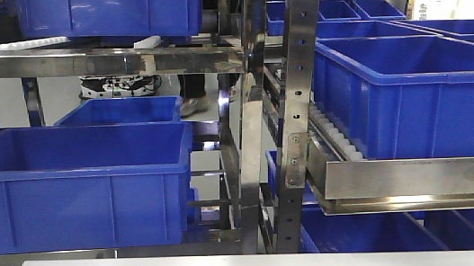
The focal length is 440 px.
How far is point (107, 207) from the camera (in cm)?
86.4
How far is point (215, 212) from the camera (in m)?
1.803
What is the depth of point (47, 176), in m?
0.835
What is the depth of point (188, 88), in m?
2.775
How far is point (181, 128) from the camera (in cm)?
116.5
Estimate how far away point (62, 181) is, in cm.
84.3
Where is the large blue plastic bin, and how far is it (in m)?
(78, 186), 0.847 m
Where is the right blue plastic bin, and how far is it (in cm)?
(409, 96), 74.3 cm
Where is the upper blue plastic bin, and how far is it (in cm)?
(52, 0), 111.2 cm
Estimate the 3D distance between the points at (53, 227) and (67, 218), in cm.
3.3
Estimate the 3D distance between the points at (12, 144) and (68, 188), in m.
0.383
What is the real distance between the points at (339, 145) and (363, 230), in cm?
62.7
